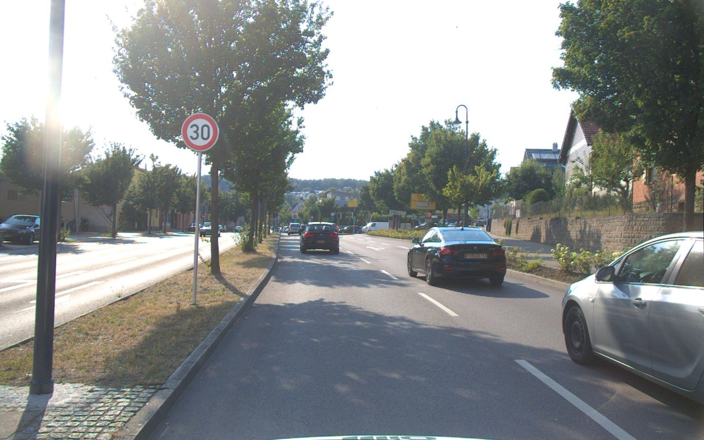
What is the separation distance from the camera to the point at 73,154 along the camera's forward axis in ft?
117

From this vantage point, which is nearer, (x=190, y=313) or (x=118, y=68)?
(x=190, y=313)

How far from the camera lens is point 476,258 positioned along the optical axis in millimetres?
13413

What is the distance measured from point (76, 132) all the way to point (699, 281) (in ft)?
123

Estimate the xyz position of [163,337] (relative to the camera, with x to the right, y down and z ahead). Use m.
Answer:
(-2.30, 1.36, 7.01)

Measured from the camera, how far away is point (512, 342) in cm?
747

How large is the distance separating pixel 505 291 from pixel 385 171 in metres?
55.5

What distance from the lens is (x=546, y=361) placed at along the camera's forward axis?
21.4 feet

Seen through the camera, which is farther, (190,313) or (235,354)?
(190,313)

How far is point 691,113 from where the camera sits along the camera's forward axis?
10247 mm

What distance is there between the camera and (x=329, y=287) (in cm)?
1362

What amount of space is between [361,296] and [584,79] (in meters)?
6.25

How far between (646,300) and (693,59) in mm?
6570

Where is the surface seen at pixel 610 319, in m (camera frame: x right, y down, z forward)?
(2.49, 0.97, 5.83)

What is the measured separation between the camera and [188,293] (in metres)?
10.9

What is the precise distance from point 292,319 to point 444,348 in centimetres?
295

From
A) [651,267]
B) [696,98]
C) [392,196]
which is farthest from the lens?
[392,196]

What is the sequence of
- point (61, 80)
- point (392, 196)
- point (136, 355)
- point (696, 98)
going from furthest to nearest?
point (392, 196) → point (696, 98) → point (136, 355) → point (61, 80)

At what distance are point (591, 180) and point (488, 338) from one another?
987 inches

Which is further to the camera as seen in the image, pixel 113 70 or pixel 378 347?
pixel 113 70

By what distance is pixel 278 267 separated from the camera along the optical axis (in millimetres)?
19237

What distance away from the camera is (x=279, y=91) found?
13302mm

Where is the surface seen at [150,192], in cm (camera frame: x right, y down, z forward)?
(-2199, -246, 6284)
